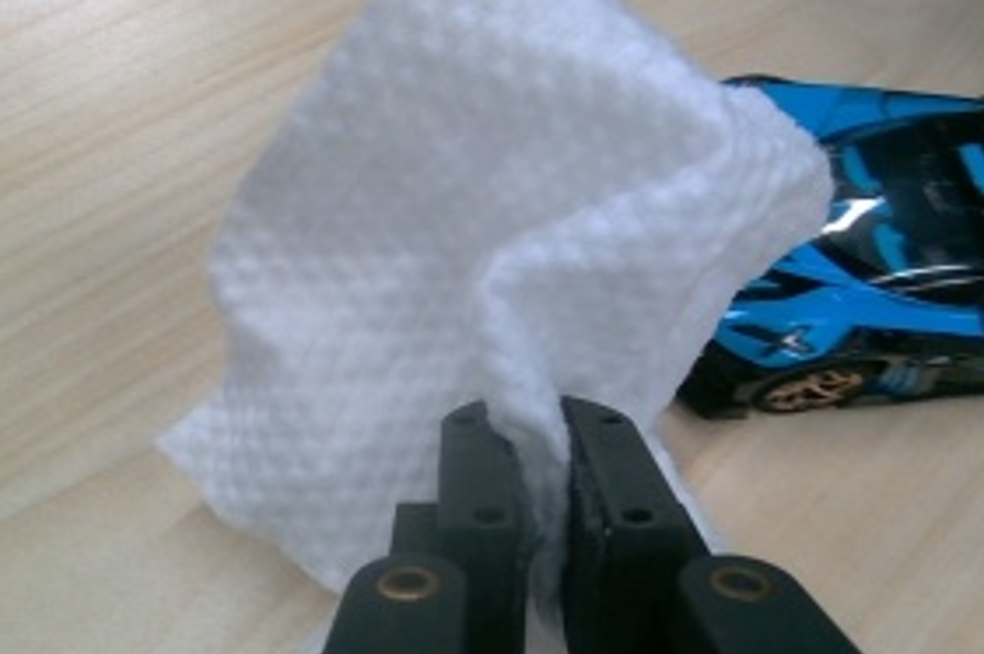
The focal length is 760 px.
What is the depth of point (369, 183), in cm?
9.4
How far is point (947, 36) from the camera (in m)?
0.21
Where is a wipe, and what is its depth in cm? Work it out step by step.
Position in the image: (523, 197)
Endpoints: (267, 154), (655, 418)
Span in the image = sqrt((655 - 267)^2 + (418 - 154)^2) = 469 px
True span ≈ 6.1 cm
Depth = focal length * true span / span in the image = 760 * 6.1 / 469 = 9.9 cm
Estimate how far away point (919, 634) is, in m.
0.14
